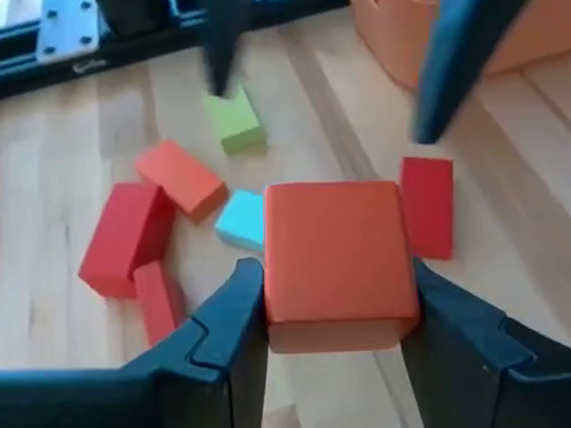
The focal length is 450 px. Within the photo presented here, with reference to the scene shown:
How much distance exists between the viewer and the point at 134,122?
0.332 m

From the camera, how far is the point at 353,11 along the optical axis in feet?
1.136

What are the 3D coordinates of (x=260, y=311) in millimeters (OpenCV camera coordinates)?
(-5, 18, 83)

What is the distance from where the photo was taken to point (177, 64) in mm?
364

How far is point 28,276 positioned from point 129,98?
15.3cm

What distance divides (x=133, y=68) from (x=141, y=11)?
0.046m

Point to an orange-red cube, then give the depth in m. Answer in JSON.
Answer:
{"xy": [342, 264], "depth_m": 0.087}

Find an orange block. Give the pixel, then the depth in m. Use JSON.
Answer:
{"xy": [179, 178], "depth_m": 0.277}

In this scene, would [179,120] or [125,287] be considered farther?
[179,120]

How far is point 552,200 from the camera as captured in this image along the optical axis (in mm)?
257

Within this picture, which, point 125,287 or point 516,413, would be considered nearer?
point 516,413

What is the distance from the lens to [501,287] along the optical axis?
23.2 centimetres

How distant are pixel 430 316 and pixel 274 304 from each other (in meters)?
0.028

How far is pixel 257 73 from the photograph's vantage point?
34.7 centimetres

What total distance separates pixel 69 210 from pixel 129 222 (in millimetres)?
73

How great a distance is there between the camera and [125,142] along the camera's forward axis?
32.1 centimetres

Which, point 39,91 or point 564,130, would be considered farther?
point 39,91

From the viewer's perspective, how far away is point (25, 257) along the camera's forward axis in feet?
0.904

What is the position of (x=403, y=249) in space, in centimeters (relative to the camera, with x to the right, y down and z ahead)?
(2.3, 0.7, 8.9)
